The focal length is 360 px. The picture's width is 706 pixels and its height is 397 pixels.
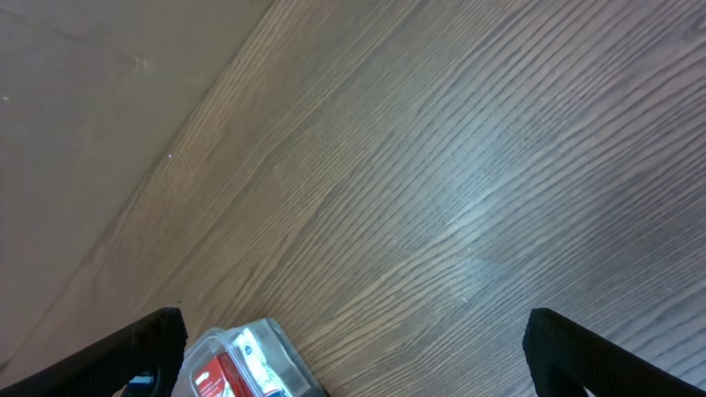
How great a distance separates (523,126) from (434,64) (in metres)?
0.115

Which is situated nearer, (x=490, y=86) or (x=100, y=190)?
(x=490, y=86)

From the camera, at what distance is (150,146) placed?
55.9 centimetres

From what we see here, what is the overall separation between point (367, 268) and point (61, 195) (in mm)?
477

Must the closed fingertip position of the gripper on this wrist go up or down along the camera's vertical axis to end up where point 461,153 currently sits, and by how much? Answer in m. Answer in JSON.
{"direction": "up", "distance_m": 0.080}

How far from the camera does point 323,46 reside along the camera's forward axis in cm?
44.8

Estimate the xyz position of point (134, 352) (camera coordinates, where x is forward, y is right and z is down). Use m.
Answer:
(0.076, -0.046, 0.033)

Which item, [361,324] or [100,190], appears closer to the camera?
[361,324]

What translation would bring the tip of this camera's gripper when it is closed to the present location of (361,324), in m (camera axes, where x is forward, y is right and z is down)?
(0.332, 0.014, 0.118)

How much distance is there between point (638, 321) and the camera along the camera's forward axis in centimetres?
30.9

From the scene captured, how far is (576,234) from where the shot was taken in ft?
1.080

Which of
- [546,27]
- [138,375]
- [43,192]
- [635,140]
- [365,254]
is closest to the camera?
[138,375]

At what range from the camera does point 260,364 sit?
42.8 centimetres

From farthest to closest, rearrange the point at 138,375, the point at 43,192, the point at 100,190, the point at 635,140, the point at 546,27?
the point at 100,190, the point at 43,192, the point at 546,27, the point at 635,140, the point at 138,375

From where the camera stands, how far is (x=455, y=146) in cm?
37.8

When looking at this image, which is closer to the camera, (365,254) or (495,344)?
(495,344)

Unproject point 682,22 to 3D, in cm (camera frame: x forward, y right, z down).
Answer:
(29.6, 27.6, -14.5)

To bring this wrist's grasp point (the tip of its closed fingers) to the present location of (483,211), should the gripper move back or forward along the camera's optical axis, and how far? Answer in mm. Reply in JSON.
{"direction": "forward", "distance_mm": 271}

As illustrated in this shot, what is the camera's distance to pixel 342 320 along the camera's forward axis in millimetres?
437

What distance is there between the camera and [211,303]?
535mm

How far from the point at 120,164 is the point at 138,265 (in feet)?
0.581

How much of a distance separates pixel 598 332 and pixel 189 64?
0.564 meters

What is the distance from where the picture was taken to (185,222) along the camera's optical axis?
0.559 metres

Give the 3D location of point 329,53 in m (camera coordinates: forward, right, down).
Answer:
(0.445, -0.026, -0.179)

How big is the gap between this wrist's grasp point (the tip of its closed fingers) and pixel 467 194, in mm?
306

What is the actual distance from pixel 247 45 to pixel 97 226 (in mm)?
427

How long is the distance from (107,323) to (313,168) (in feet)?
1.711
